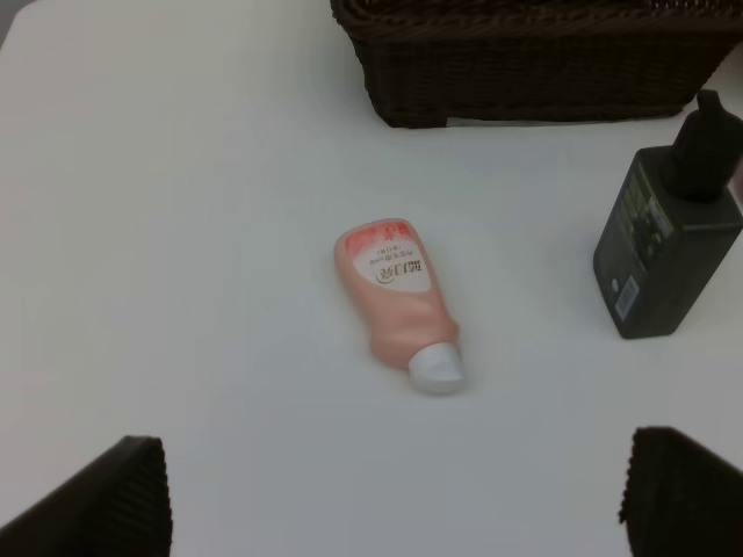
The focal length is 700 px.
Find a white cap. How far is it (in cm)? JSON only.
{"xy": [438, 369], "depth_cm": 37.9}
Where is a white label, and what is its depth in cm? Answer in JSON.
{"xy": [394, 267], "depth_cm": 41.4}
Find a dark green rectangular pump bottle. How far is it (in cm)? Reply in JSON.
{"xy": [664, 246], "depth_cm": 35.6}
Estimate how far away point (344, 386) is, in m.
0.399
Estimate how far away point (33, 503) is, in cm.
35.7
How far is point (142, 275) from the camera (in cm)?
44.2
